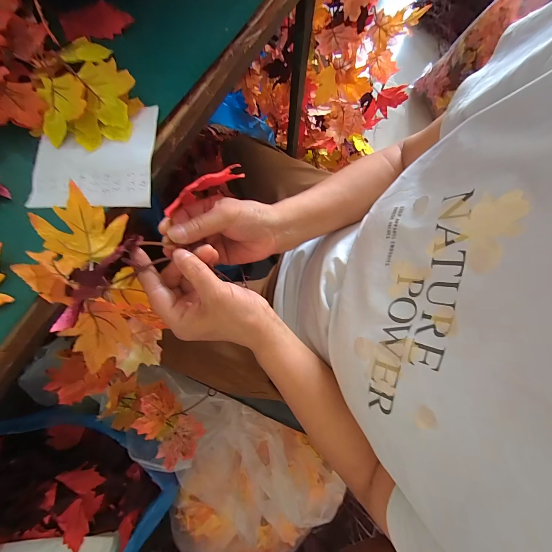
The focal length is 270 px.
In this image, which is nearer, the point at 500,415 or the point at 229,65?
the point at 500,415

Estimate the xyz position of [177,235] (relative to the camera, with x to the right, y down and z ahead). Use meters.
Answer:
(-0.089, -0.036, 0.243)

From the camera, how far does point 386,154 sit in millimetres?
344

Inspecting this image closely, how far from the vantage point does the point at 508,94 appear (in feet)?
0.583

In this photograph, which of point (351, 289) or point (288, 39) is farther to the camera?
point (288, 39)

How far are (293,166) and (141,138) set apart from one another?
31.6 centimetres

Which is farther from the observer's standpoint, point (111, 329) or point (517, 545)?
point (111, 329)

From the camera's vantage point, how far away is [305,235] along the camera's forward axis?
0.314 m

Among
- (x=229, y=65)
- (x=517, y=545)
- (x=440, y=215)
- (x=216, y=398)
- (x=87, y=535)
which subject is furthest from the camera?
(x=87, y=535)

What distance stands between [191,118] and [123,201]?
6.03 inches

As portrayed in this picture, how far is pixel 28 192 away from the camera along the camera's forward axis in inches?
12.91

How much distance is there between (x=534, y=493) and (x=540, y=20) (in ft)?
1.027

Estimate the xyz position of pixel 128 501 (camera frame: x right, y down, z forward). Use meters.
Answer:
(-0.348, 0.531, 0.634)

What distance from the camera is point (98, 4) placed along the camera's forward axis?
14.83 inches

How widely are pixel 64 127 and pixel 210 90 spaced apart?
190 mm

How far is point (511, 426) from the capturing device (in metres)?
0.143

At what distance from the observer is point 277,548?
65.4 cm

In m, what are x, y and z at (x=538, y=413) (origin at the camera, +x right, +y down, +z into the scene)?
(0.133, 0.069, 0.136)

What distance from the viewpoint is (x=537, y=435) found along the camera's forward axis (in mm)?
134

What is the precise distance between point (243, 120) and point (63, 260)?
0.782 metres

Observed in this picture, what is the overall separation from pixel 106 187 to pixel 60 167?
0.063m

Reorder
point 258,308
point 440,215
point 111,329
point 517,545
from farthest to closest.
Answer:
point 111,329 → point 258,308 → point 440,215 → point 517,545

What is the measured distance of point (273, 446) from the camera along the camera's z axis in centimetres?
52.4
